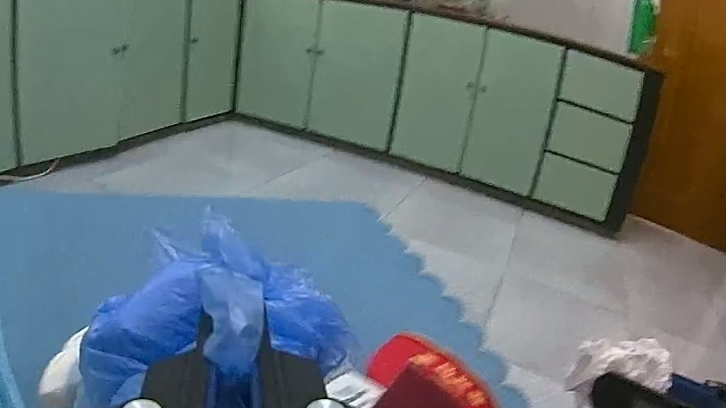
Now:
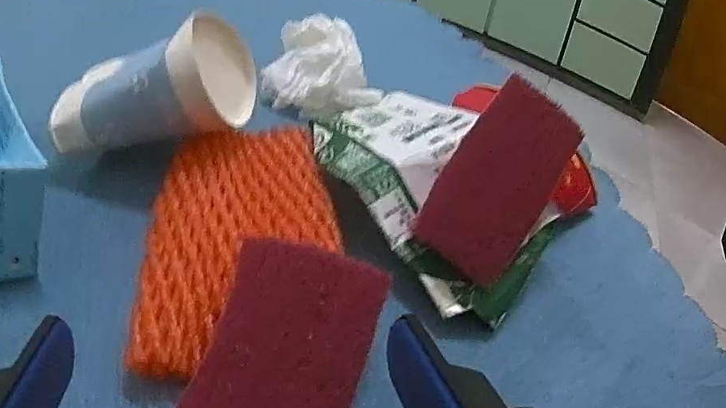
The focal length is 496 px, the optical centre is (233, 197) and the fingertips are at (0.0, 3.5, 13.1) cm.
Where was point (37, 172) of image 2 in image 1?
out of view
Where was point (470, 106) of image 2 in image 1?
[380, 377]
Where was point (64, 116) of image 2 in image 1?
[54, 386]
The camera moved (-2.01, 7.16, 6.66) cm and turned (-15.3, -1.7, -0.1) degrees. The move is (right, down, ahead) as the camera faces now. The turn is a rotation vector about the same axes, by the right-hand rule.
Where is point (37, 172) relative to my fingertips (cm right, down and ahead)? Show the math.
Same point in image 1: out of view, so can't triangulate
Estimated depth: about 15.1 cm
Right of the camera: about -6.3 cm
Down from the camera: about -0.8 cm
Offset = (right, down, depth) - fingertips = (-6.3, -0.8, 15.1) - (0.0, 3.5, 13.1) = (-6.3, -4.3, 2.0) cm
Is that point where the fingertips would close? no
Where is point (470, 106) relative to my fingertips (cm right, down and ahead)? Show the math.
Same point in image 1: (380, 377)
Lens distortion: too large to triangulate
Estimated depth: about 22.2 cm
Right of the camera: about 11.7 cm
Down from the camera: about -4.5 cm
Offset = (right, down, depth) - fingertips = (11.7, -4.5, 22.2) - (0.0, 3.5, 13.1) = (11.7, -8.0, 9.1) cm
Is that point where the fingertips would close? no
